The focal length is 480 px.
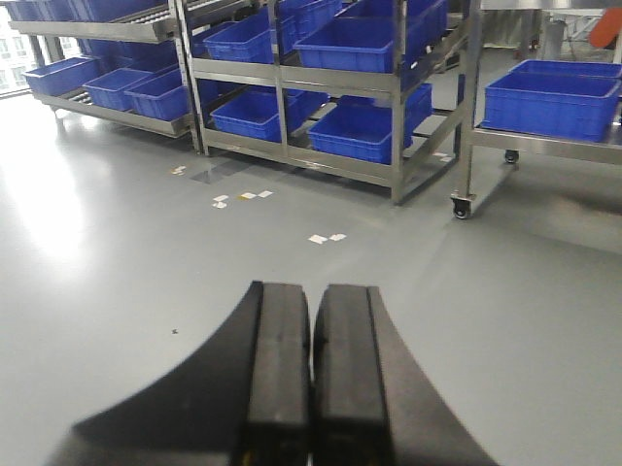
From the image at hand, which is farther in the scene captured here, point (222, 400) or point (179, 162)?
point (179, 162)

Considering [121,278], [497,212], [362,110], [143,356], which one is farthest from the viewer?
[362,110]

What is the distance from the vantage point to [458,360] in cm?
127.0

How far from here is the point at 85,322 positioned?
60.04 inches

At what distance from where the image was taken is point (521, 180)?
222.7 centimetres

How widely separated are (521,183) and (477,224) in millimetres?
479

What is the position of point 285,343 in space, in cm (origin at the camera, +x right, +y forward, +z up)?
(-0.3, 9.6, -2.7)

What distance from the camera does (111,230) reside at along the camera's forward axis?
2061mm

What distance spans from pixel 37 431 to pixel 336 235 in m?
1.156

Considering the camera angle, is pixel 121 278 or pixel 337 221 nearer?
pixel 121 278

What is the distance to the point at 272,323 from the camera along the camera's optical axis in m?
0.102

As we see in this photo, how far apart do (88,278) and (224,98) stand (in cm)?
143.7

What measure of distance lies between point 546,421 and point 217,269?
110.7 cm

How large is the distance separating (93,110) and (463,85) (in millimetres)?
2298

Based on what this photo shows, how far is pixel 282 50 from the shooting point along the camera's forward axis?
218.2 centimetres

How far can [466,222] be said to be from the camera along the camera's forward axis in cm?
191.8

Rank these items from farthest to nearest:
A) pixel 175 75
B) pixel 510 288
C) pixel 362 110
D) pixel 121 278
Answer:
1. pixel 175 75
2. pixel 362 110
3. pixel 121 278
4. pixel 510 288

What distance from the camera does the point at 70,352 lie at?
1403 mm

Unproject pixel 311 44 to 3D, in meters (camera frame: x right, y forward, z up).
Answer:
(0.058, 2.151, 0.747)

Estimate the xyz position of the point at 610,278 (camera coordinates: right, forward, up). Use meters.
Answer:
(0.996, 1.537, -0.216)

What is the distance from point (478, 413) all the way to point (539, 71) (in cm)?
157.7

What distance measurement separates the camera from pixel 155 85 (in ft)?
9.722

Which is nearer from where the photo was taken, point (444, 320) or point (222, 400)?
point (222, 400)
